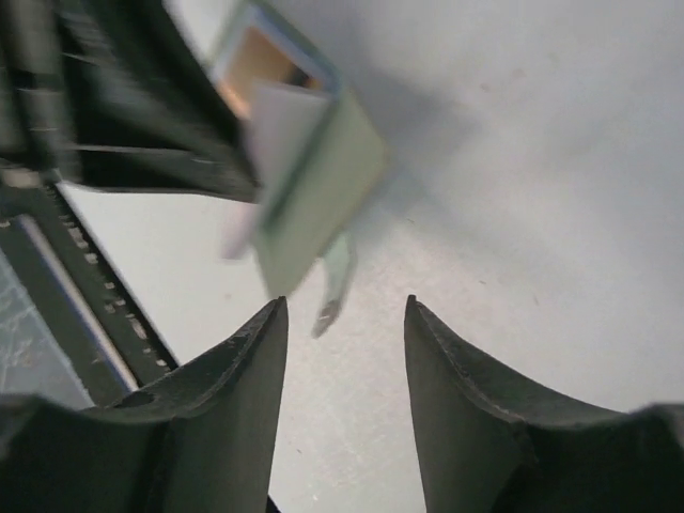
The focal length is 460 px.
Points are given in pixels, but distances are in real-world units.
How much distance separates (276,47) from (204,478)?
0.245m

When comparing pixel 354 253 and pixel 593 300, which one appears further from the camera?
pixel 354 253

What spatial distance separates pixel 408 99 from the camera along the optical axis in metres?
0.230

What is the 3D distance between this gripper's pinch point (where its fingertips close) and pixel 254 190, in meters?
0.089

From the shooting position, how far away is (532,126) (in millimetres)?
203

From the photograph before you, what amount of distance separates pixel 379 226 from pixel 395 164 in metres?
0.035

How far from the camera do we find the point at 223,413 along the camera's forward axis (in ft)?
0.246

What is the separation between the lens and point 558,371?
21.9 centimetres

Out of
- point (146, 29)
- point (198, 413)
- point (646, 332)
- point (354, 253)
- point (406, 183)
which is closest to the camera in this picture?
point (198, 413)

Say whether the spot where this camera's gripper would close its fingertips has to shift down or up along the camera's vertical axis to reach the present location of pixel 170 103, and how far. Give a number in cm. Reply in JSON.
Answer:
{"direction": "up", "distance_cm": 7.6}

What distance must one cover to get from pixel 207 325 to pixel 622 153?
27.9 cm

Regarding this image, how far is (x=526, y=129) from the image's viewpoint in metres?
0.205

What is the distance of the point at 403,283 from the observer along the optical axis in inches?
9.91

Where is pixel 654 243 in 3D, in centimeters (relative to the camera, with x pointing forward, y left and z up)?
(18.8, -13.1, 0.6)

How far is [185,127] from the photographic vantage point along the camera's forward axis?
0.184 meters

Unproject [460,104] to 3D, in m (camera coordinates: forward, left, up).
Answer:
(0.218, -0.056, 0.072)

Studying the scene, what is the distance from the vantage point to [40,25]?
0.473ft

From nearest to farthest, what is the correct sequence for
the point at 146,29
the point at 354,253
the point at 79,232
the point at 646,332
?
1. the point at 146,29
2. the point at 646,332
3. the point at 354,253
4. the point at 79,232

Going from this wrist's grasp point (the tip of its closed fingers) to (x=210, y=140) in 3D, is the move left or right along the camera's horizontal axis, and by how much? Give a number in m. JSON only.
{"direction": "left", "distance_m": 0.055}

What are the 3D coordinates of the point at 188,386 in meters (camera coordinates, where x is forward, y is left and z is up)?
(0.082, 0.027, -0.023)

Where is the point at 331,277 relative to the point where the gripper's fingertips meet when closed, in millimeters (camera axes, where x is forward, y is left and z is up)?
(126, 7, 5)

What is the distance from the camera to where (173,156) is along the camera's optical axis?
0.198m

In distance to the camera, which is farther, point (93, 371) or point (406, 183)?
point (93, 371)

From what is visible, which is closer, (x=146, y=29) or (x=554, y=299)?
(x=146, y=29)

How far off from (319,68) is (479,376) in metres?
0.210

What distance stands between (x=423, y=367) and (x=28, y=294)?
0.478 m

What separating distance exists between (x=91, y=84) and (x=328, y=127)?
0.108 meters
